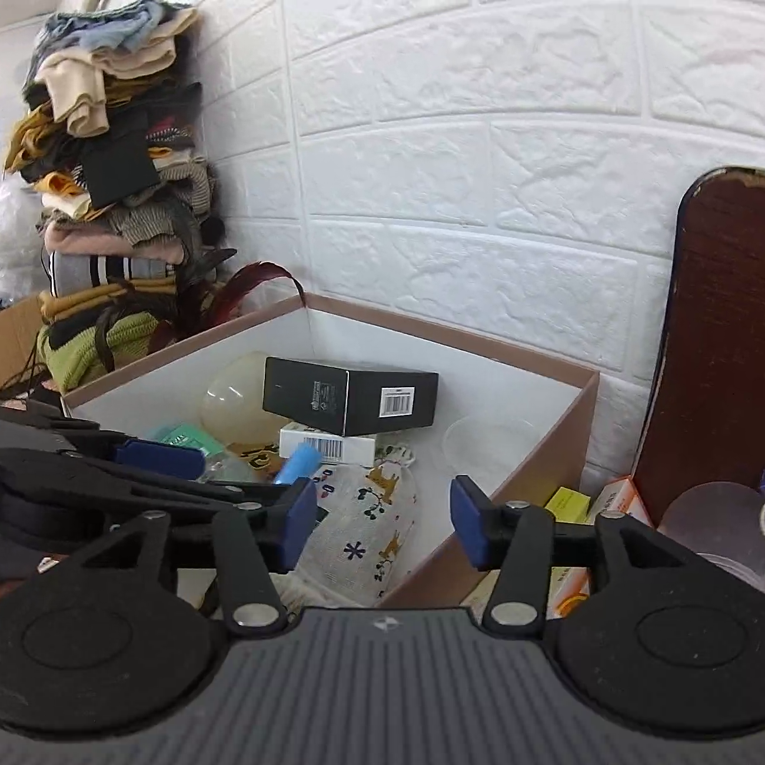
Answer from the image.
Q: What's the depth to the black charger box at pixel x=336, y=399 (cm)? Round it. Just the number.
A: 29
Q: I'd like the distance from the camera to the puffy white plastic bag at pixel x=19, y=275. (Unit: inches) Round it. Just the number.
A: 26
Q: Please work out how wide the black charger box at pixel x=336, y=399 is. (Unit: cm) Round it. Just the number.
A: 5
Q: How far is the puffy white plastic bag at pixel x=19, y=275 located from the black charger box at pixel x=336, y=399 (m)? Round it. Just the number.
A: 0.87
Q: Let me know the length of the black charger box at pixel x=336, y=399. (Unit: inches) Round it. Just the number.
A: 5
